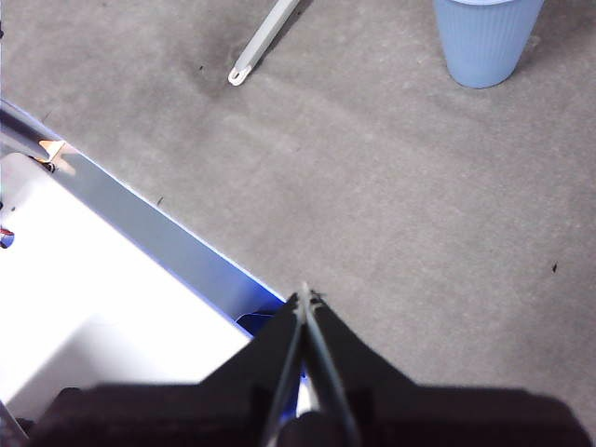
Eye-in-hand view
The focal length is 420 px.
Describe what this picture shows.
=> A dark gripper is held over a grey surface with a light blue cup and a pale handle at the top and a bright white, blue-edged object at the lower left.
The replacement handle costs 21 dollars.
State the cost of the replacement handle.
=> 21 dollars
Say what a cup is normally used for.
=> It is normally used for holding drinks.
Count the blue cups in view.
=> One blue cup
The cup at (485, 36) is less than 700 mm from camera, true? True or false?
=> true
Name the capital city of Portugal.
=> Lisbon
